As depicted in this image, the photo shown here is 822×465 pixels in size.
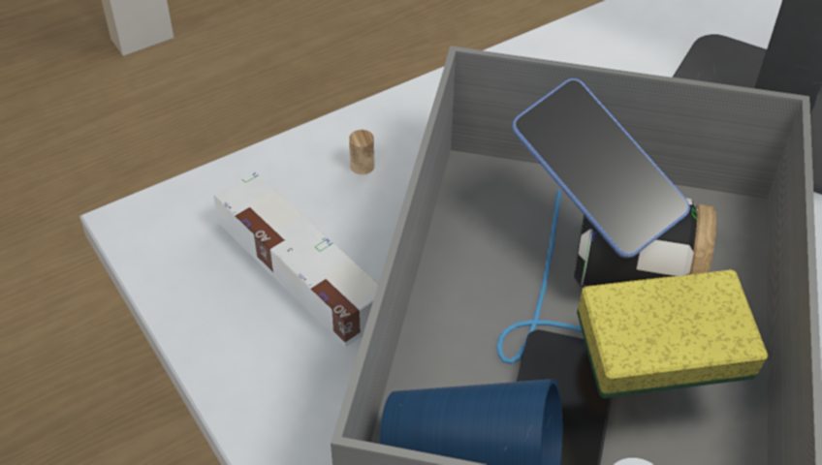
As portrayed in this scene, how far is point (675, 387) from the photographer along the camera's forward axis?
2.508 ft

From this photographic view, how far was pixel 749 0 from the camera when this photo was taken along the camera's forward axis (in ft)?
3.904

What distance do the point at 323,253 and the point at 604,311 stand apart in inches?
9.68

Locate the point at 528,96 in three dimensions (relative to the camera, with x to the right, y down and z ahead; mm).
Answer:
(103, -119, 958)

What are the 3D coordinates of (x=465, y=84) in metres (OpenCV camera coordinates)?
(0.048, -0.130, 0.964)

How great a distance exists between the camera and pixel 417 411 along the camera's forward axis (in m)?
0.757

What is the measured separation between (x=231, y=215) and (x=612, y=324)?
1.131 feet

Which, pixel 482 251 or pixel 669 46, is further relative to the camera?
pixel 669 46

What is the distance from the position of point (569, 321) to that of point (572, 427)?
4.29 inches

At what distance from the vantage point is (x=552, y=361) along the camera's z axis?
33.51 inches

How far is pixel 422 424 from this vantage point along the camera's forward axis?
750mm

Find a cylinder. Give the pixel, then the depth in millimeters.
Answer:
(362, 151), 985 millimeters

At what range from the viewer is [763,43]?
1141 millimetres

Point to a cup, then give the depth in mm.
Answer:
(479, 422), 735 mm

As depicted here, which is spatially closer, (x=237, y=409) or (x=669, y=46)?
(x=237, y=409)

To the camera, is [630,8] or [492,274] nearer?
[492,274]

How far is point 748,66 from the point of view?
1.100 meters

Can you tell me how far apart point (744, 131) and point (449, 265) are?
27.7cm

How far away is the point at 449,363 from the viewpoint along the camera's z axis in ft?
2.834
